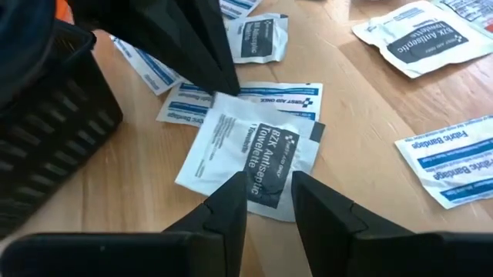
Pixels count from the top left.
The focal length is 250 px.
**Question:** From fingertips to the dark label seen at 254,154, what's the distance (millimeters)? Just the number.
**Answer:** 22

**Question:** What is the separation between the fingertips and the blue-printed bandage strip seen at 278,94 (millimeters)? Just the number.
**Answer:** 57

